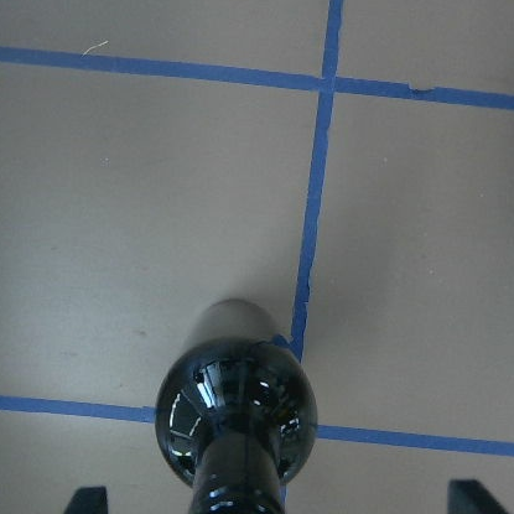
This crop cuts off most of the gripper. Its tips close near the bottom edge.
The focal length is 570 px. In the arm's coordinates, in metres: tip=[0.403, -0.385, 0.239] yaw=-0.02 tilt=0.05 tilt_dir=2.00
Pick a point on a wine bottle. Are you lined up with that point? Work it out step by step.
Wine bottle: pixel (229, 406)
Spot straight below the gripper: (272, 471)
Error right in the picture ≈ -0.014 m
Error up in the picture ≈ 0.008 m
Picture right, in the arm's axes = (cos(yaw), sin(yaw)) = (cos(-0.02), sin(-0.02)) = (1.000, -0.020)
Picture up, in the arm's axes = (-sin(yaw), cos(yaw)) = (0.020, 1.000)
Move = error right · picture right + error up · picture up = -0.014 · (1.000, -0.020) + 0.008 · (0.020, 1.000) = (-0.014, 0.008) m
Goal = tip + move = (0.403, -0.385) + (-0.014, 0.008) = (0.389, -0.377) m
Distance to move = √((-0.014)² + 0.008²) = 0.016 m
Lined up (within 0.02 m)? 0.016 < 0.02, so yes
